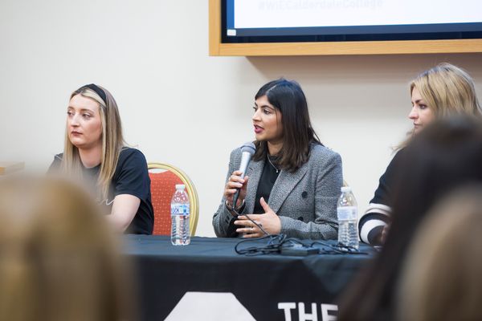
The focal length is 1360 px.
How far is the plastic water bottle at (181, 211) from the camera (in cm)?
495.2
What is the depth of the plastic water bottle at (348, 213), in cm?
482.9
